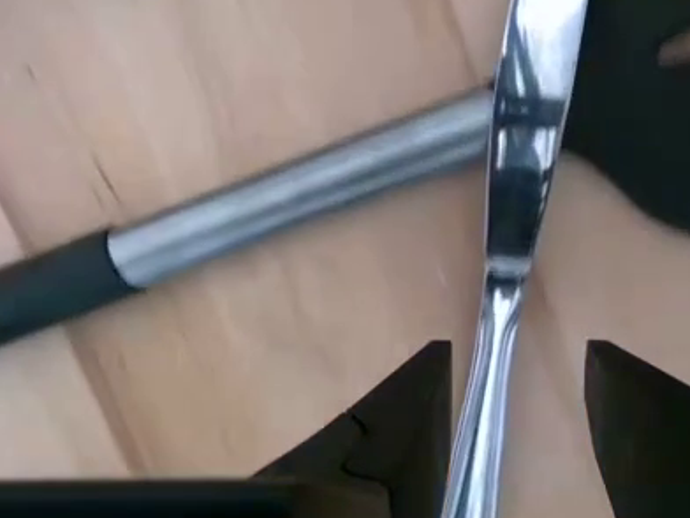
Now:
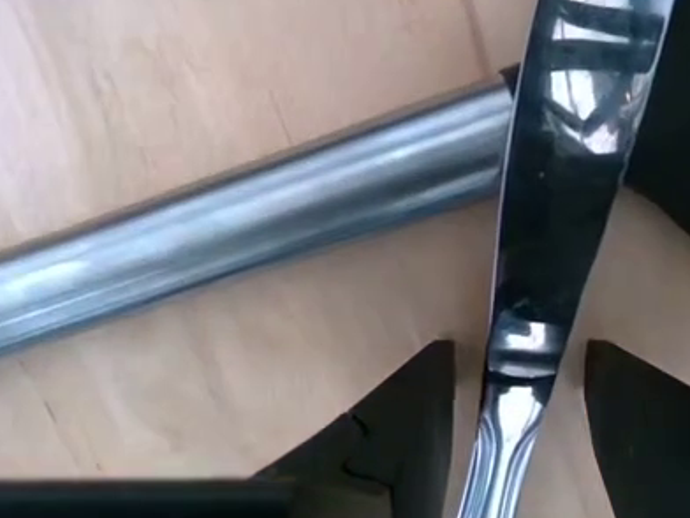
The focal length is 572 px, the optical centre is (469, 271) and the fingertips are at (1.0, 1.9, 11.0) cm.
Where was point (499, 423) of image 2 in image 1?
[493, 309]
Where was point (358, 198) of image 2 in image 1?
[403, 161]
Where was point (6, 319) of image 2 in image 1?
[181, 247]
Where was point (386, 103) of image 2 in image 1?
[414, 104]
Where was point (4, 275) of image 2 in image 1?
[180, 218]
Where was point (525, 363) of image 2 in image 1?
[510, 265]
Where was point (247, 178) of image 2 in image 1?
[333, 151]
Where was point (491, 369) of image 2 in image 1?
[487, 271]
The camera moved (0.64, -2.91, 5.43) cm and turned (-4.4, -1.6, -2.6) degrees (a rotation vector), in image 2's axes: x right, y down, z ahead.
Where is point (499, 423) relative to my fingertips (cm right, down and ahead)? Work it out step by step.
Match in image 1: (493, 309)
Lens distortion: small
Without the rotation = (493, 309) rotated by (4.4, 1.6, 2.6) degrees = (508, 266)
Parallax in y = 266 − 423 = -157 px
Pixels from centre = 266 − 271 = -5 px
Depth = (focal length × move down − pixels from centre × move ahead) / parallax = (572 × (-2.91) − (-5) × 5.43) / (-157) = (-1664.52 − (-27.15)) / (-157) = -1637.37 / (-157) = 10.4 cm
Right of the camera = (x − centre x) × depth / focal length = (499 − 469) × 10.4 / 572 = 0.5 cm
Down from the camera = (y − centre y) × depth / focal length = (423 − 271) × 10.4 / 572 = 2.8 cm
Offset = (right, down, depth) − fingertips = (0.5, 2.8, 10.4) − (1.0, 1.9, 11.0) = (-0.5, 0.9, -0.6) cm
Would closing now pinch that exact spot? yes
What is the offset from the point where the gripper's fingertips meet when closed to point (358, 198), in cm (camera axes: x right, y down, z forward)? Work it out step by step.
Match in image 1: (403, 161)
Lens distortion: small
Without the rotation = (403, 161) rotated by (4.4, 1.6, 2.6) degrees = (424, 112)
Parallax in y = 112 − 198 = -86 px
Pixels from centre = 112 − 271 = -159 px
Depth = (focal length × move down − pixels from centre × move ahead) / parallax = (572 × (-2.91) − (-159) × 5.43) / (-86) = (-1664.52 − (-863.37)) / (-86) = -801.15 / (-86) = 9.3 cm
Right of the camera = (x − centre x) × depth / focal length = (358 − 469) × 9.3 / 572 = -1.8 cm
Down from the camera = (y − centre y) × depth / focal length = (198 − 271) × 9.3 / 572 = -1.2 cm
Offset = (right, down, depth) − fingertips = (-1.8, -1.2, 9.3) − (1.0, 1.9, 11.0) = (-2.8, -3.1, -1.7) cm
Would closing now pinch that exact spot? no
